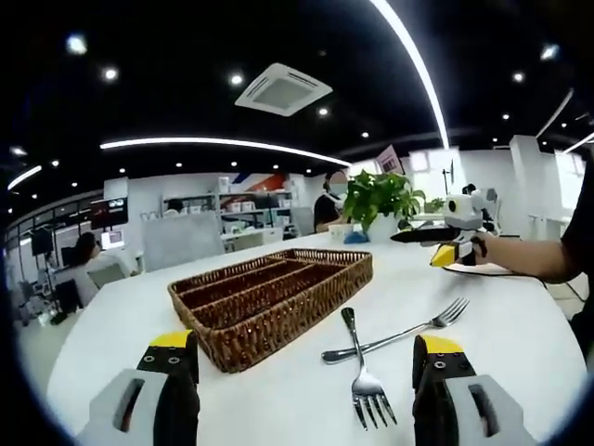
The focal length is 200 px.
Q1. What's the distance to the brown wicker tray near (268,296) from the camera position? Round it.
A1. Its depth is about 12 inches.

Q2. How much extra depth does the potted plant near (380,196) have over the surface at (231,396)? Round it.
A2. Around 23 inches, I think.

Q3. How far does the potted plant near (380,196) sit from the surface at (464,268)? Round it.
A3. Close to 18 inches.

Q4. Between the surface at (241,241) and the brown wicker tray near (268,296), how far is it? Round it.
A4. They're about 118 inches apart.

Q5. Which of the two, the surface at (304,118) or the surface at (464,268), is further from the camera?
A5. The surface at (304,118) sits farther back.

